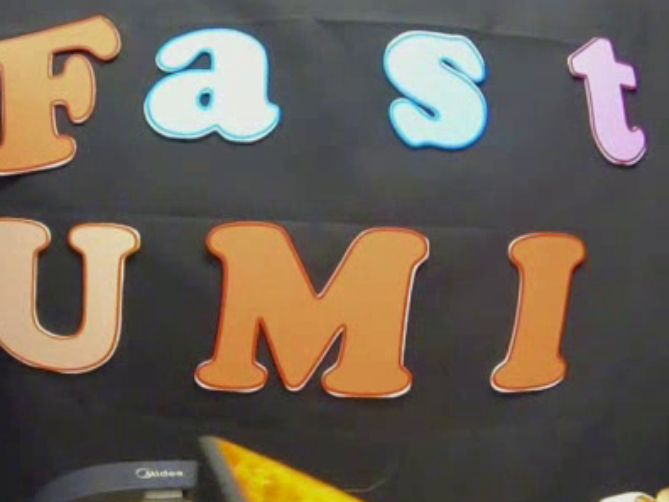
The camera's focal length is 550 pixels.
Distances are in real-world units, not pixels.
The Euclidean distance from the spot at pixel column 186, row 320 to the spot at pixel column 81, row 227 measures 10 inches.
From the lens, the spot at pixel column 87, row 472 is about 15 inches away.
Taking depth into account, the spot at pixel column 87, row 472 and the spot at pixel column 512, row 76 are 39 inches apart.
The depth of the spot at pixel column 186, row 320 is 34 inches.
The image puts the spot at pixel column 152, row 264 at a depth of 34 inches.
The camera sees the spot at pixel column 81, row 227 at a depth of 34 inches.
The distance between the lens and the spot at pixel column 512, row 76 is 38 inches.
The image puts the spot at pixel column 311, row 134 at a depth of 36 inches.
